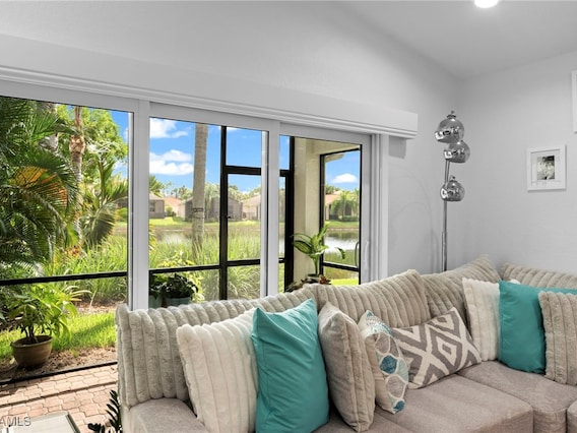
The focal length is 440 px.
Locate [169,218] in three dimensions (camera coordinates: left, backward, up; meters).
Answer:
(0.65, -2.42, -0.01)

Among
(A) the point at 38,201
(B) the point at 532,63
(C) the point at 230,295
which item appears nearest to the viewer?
(A) the point at 38,201

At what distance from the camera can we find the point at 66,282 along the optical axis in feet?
6.87

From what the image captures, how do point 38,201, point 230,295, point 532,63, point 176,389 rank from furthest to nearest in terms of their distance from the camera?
point 532,63 → point 230,295 → point 38,201 → point 176,389

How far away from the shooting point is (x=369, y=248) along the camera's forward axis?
3.33 m

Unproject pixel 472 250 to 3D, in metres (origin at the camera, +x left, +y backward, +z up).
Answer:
(-1.53, -3.68, -0.28)

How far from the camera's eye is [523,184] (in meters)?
3.31

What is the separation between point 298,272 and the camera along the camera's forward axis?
2979mm

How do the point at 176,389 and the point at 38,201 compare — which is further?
the point at 38,201

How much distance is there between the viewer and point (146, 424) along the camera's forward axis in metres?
1.45

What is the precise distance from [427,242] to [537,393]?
161 centimetres

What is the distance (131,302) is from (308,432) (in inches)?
45.7

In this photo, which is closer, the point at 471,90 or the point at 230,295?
the point at 230,295

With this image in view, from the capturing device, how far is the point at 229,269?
2648 mm

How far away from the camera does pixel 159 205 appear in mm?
2390

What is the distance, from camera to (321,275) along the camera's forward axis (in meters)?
3.09

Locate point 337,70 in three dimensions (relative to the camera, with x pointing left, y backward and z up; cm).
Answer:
(-33, -300, 99)

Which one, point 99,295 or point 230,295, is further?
point 230,295

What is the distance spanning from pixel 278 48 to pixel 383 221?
4.69 ft

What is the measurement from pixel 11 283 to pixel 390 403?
1.71m

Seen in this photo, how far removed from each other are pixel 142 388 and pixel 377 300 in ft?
4.05

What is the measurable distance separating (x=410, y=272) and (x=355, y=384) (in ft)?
3.52

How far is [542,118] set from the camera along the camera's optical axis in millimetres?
3190
